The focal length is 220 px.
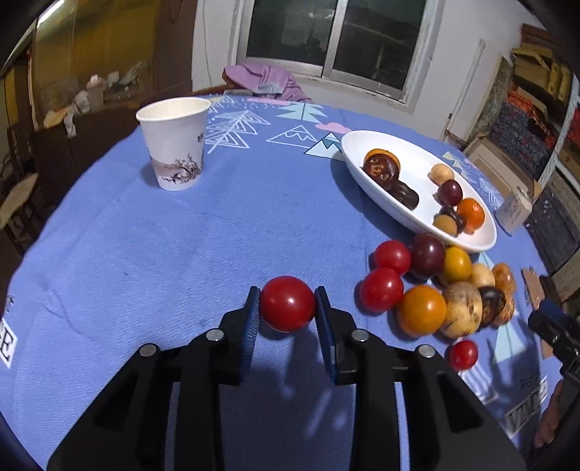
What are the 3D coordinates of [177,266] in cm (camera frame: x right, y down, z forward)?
(-8.0, 2.0, 15.0)

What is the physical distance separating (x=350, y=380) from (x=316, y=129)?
0.385m

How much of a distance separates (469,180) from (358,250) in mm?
448

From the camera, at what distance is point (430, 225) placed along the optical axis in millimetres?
169

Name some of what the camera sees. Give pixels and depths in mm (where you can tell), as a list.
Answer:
- white oval plate (355,152)
- small red tomato (463,355)
- paper cup (174,143): 165 mm

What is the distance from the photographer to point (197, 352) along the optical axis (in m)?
0.067

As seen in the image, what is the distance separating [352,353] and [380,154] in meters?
0.205

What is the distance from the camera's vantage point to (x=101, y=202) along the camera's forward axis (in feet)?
0.561

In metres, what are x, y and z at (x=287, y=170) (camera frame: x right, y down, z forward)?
(0.001, -0.080, 0.256)

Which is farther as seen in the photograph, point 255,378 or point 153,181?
point 153,181

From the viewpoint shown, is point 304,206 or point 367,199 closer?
point 304,206

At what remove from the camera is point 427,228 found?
0.169m

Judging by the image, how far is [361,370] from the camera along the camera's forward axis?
0.063 meters

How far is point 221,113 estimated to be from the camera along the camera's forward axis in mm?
364

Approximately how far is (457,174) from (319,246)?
0.320 metres

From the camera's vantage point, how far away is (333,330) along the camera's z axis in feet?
0.275

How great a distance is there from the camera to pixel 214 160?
0.830 ft

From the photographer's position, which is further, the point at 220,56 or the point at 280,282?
the point at 220,56
